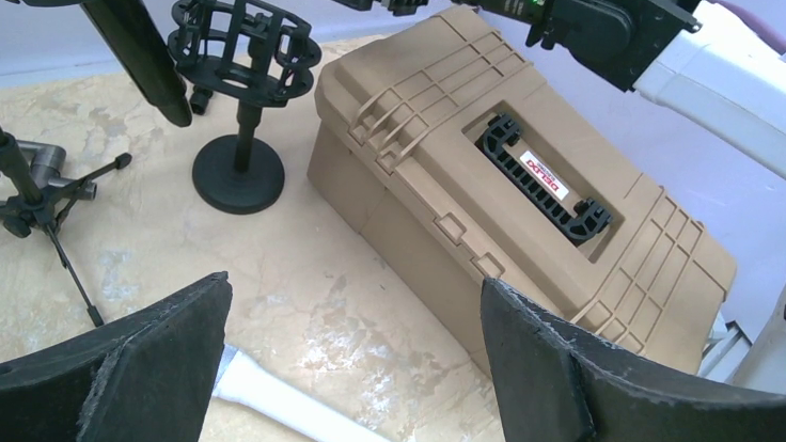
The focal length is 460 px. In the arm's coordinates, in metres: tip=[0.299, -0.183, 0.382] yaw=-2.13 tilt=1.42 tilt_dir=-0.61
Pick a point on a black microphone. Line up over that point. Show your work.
Black microphone: pixel (118, 13)
Where the gripper would land: (252, 430)
Error right in the picture ≈ -0.131 m
Error up in the picture ≈ 0.181 m
Picture right, in the arm's axes = (cos(yaw), sin(yaw)) = (cos(-2.13), sin(-2.13)) = (-0.531, -0.848)
Picture up, in the arm's axes = (-sin(yaw), cos(yaw)) = (0.848, -0.531)
Move = error right × picture right + error up × picture up = -0.131 × (-0.531, -0.848) + 0.181 × (0.848, -0.531) = (0.223, 0.015) m
Goal = tip + move = (0.299, -0.183) + (0.223, 0.015) = (0.522, -0.168) m
Length of the move = √(0.223² + 0.015²) = 0.224 m
Lined up already (within 0.02 m)? 0.224 ≥ 0.02, so no
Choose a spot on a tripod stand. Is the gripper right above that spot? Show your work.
Tripod stand: pixel (26, 211)
Where the gripper would land: (252, 430)
Error right in the picture ≈ -0.237 m
Error up in the picture ≈ 0.167 m
Picture right, in the arm's axes = (cos(yaw), sin(yaw)) = (cos(-2.13), sin(-2.13)) = (-0.531, -0.848)
Picture up, in the arm's axes = (-sin(yaw), cos(yaw)) = (0.848, -0.531)
Move = error right × picture right + error up × picture up = -0.237 × (-0.531, -0.848) + 0.167 × (0.848, -0.531) = (0.267, 0.112) m
Goal = tip + move = (0.299, -0.183) + (0.267, 0.112) = (0.566, -0.071) m
Length of the move = √(0.267² + 0.112²) = 0.290 m
Lined up (within 0.02 m)? 0.290 ≥ 0.02, so no
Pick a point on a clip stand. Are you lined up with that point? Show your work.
Clip stand: pixel (236, 171)
Where the gripper would land: (252, 430)
Error right in the picture ≈ -0.062 m
Error up in the picture ≈ 0.281 m
Picture right, in the arm's axes = (cos(yaw), sin(yaw)) = (cos(-2.13), sin(-2.13)) = (-0.531, -0.848)
Picture up, in the arm's axes = (-sin(yaw), cos(yaw)) = (0.848, -0.531)
Move = error right × picture right + error up × picture up = -0.062 × (-0.531, -0.848) + 0.281 × (0.848, -0.531) = (0.271, -0.097) m
Goal = tip + move = (0.299, -0.183) + (0.271, -0.097) = (0.570, -0.280) m
Length of the move = √(0.271² + (-0.097)²) = 0.288 m
Lined up (within 0.02 m)? 0.288 ≥ 0.02, so no
